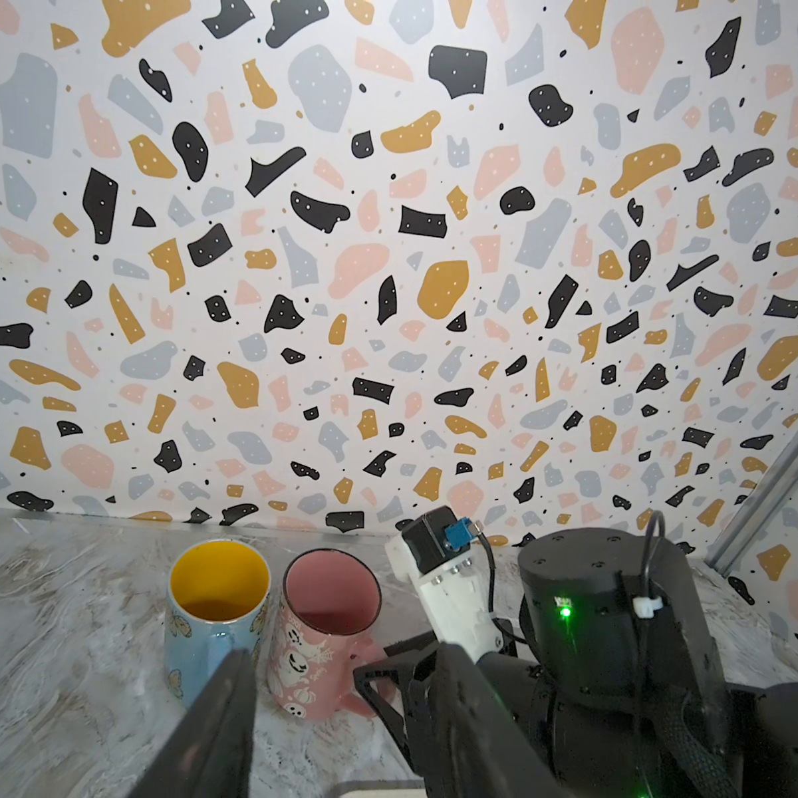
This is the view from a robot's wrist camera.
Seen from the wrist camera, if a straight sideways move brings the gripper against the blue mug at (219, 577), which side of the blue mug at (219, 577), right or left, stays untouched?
left
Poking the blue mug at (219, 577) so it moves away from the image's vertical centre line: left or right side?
right
